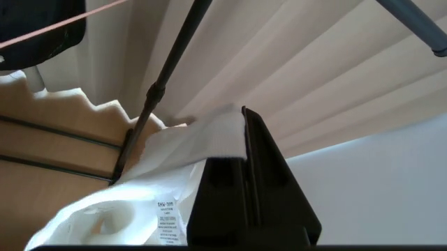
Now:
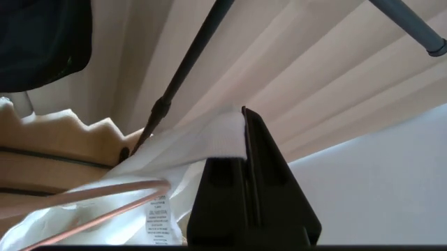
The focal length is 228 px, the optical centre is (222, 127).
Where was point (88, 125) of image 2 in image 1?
[96, 106]
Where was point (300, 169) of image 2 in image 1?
[301, 165]
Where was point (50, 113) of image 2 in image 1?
[61, 90]
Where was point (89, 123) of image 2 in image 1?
[97, 103]
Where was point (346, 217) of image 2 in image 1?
[344, 216]
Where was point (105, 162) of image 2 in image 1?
[112, 141]
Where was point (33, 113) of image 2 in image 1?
[45, 89]
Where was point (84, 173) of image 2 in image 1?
[92, 151]
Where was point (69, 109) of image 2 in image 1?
[79, 88]
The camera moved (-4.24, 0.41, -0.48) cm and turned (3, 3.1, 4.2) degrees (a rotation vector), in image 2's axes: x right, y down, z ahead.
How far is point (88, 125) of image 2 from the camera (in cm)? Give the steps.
Match in image 1: (96, 106)
Lens distortion: small
Without the rotation = (96, 106) rotated by (-3, -3.1, -4.2) degrees = (79, 128)
Parallax in x = 79 - 88 = -9 px, too small to triangulate
Depth ≈ 119.5 cm
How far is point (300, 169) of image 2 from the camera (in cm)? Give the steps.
Match in image 1: (301, 165)
Lens distortion: small
Without the rotation = (301, 165) rotated by (-3, -3.1, -4.2) degrees = (291, 171)
Parallax in x = 291 - 300 = -9 px, too small to triangulate
Depth ≈ 138.1 cm
